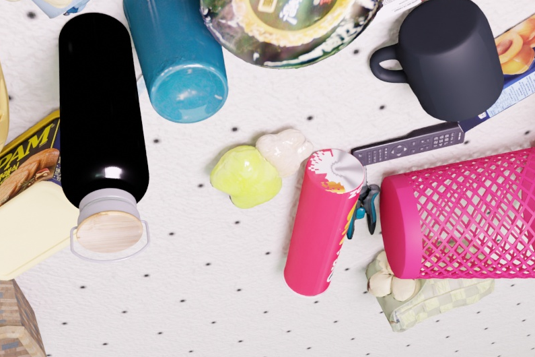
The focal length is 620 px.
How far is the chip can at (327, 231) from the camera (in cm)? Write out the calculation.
Opposite edges: (343, 150), (294, 291)
Physical size parallel to the image plane ≈ 18.7 cm
Size in pixels = sqrt((343 - 294)^2 + (291 - 150)^2) = 149 px
Depth = focal length * physical size / size in pixels = 620 * 18.7 / 149 = 77.8 cm
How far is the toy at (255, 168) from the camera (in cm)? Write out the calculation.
Opposite edges: (297, 129), (233, 204)
Physical size parallel to the image plane ≈ 10.8 cm
Size in pixels = sqrt((297 - 233)^2 + (204 - 129)^2) = 99 px
Depth = focal length * physical size / size in pixels = 620 * 10.8 / 99 = 67.6 cm
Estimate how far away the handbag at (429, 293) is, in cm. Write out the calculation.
Opposite edges: (371, 261), (491, 292)
Physical size parallel to the image plane ≈ 18.0 cm
Size in pixels = sqrt((491 - 371)^2 + (292 - 261)^2) = 124 px
Depth = focal length * physical size / size in pixels = 620 * 18.0 / 124 = 90.0 cm
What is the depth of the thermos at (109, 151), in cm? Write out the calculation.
Opposite edges: (102, 13), (105, 260)
Physical size parallel to the image plane ≈ 18.6 cm
Size in pixels = sqrt((105 - 102)^2 + (260 - 13)^2) = 247 px
Depth = focal length * physical size / size in pixels = 620 * 18.6 / 247 = 46.7 cm
